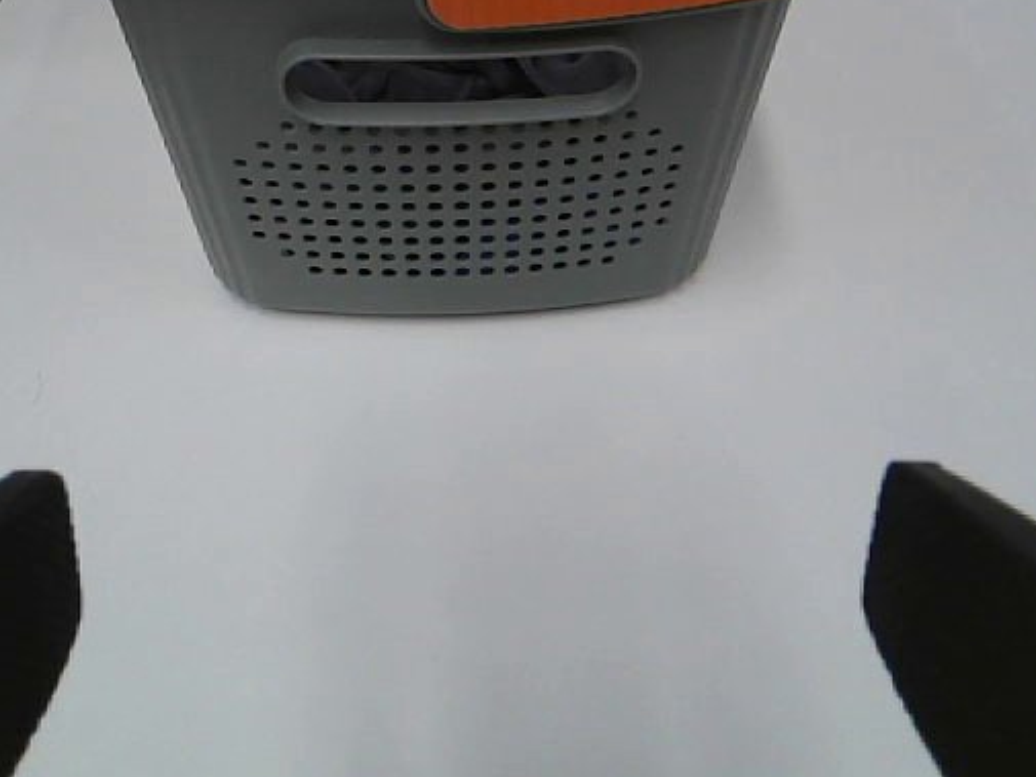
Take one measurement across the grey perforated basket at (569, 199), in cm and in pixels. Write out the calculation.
True span ≈ 23.8 cm
Edges: (123, 27), (718, 207)
Apparent span = √((718 - 123)² + (207 - 27)²) = 622 px
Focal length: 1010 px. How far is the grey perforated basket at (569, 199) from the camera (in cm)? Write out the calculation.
Depth = focal length · true span / apparent span = 1010 · 23.8 / 622 = 38.6 cm
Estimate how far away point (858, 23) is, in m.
0.598
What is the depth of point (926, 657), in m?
0.109
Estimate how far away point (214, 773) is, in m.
0.334
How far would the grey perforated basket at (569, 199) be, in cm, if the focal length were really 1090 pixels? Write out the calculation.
Depth = focal length · true span / apparent span = 1090 · 23.8 / 622 = 41.7 cm
